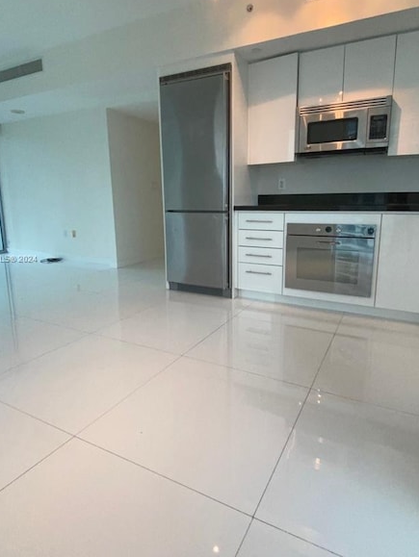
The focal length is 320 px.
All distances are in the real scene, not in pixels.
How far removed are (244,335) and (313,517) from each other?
1.29 metres

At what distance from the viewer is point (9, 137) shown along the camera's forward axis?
16.9 ft

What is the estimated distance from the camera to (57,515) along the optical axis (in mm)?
1004

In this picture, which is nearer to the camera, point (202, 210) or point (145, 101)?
point (202, 210)

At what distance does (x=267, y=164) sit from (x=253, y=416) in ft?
7.45

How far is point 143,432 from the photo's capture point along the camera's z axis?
4.36ft

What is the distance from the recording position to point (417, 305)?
2.24 metres

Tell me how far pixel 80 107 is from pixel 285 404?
4.55 metres

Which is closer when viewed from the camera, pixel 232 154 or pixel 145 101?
pixel 232 154

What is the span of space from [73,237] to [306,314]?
3800 millimetres

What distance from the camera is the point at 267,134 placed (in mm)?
2777

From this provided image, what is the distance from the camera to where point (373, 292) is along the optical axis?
7.81 ft

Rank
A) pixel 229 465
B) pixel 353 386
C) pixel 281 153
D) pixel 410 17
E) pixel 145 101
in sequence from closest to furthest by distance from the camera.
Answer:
pixel 229 465, pixel 353 386, pixel 410 17, pixel 281 153, pixel 145 101

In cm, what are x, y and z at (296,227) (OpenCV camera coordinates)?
(72, -43, 258)

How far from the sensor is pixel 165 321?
2502mm

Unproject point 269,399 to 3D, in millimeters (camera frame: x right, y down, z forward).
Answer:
(282, 558, 1516)

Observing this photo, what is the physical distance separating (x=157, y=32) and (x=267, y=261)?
2214 millimetres

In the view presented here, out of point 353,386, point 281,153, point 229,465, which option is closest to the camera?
point 229,465

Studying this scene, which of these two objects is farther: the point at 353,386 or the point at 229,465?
the point at 353,386

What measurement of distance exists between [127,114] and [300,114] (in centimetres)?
286

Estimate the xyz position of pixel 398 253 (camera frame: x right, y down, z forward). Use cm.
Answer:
(136, -19, 224)

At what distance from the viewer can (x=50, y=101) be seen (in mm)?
3905

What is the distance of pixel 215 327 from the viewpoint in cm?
236
